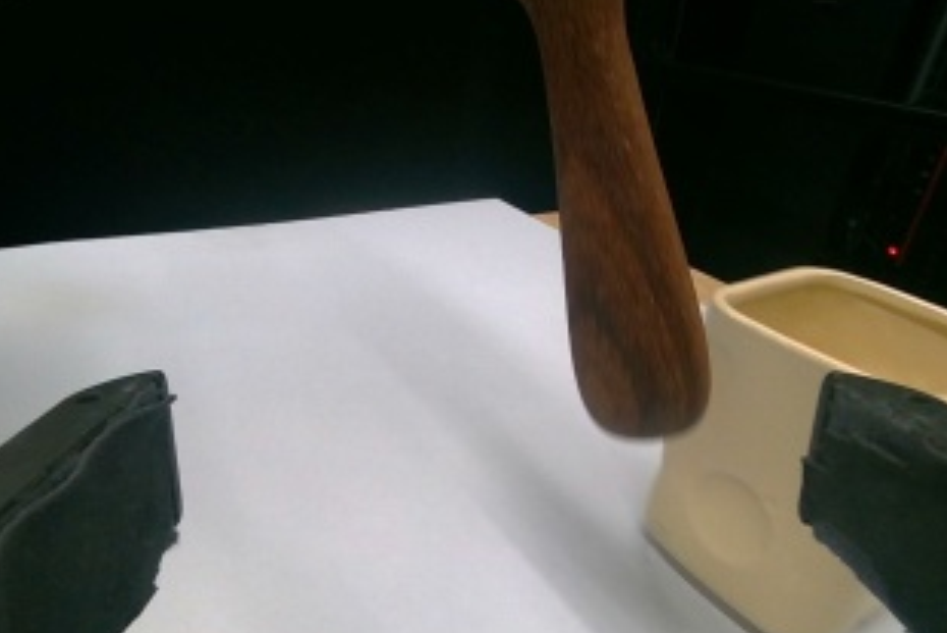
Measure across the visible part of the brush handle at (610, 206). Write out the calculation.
Physical size ≈ 2.4 cm
Endpoints: (560, 215), (668, 196)
Size in the image = √((668 - 560)² + (215 - 196)²) = 110 px
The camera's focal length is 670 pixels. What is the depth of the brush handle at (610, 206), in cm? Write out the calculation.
Distance = focal length · physical size / size in the image = 670 · 2.4 / 110 = 14.6 cm
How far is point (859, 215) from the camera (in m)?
1.712
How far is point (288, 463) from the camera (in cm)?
30.5
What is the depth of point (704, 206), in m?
1.549
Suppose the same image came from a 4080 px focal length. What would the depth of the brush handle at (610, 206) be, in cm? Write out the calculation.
Distance = focal length · physical size / size in the image = 4080 · 2.4 / 110 = 89.0 cm
